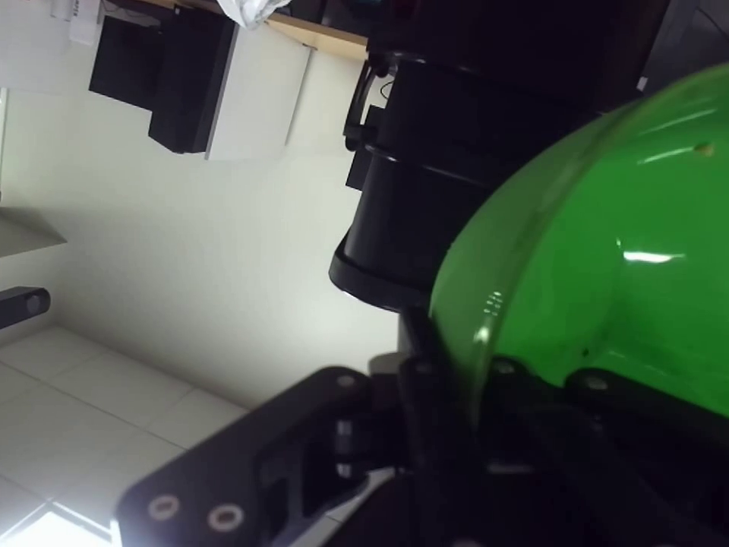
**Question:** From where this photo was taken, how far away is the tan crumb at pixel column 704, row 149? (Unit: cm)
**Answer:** roughly 17.7 cm

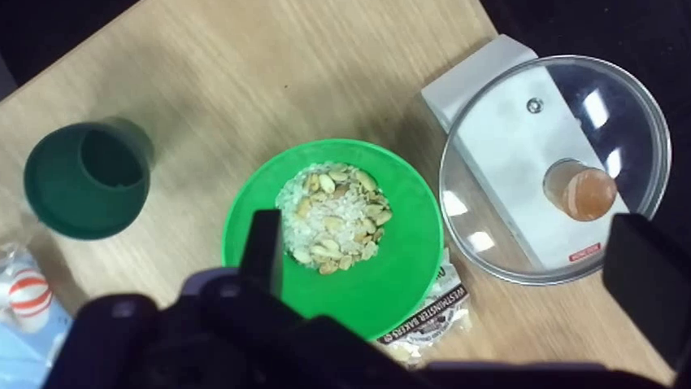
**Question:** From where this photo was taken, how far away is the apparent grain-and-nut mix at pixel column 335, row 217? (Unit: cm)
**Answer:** roughly 47.9 cm

